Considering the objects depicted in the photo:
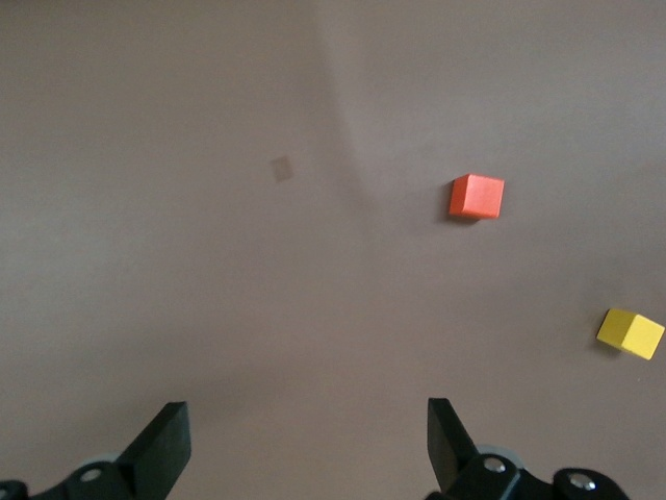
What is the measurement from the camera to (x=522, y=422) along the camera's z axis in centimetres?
58.4

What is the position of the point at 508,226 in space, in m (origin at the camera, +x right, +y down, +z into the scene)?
(0.243, -0.039, 0.567)

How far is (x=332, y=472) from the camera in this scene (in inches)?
21.90

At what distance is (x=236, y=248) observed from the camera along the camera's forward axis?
52.7 cm

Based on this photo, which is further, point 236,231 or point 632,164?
point 632,164

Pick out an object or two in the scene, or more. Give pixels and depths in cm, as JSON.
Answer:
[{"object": "yellow cube", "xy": [630, 333], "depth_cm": 54.5}, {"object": "orange cube", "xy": [478, 197], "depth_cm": 51.3}]

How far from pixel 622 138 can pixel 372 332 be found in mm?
460

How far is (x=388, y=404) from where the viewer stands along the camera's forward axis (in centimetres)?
56.0

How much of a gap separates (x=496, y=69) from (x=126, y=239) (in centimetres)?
54.5

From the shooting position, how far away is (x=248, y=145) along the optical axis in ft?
1.71

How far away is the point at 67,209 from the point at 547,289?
0.66 meters

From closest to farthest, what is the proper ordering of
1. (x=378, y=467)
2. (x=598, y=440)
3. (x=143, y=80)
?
(x=143, y=80), (x=378, y=467), (x=598, y=440)

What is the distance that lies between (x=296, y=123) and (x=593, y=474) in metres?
0.50

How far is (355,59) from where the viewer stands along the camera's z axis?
532mm

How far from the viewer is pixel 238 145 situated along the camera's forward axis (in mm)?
521

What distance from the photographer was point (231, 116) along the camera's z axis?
0.52 metres

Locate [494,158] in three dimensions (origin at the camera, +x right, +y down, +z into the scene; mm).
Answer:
(221, -133, 560)

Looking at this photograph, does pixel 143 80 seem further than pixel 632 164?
No
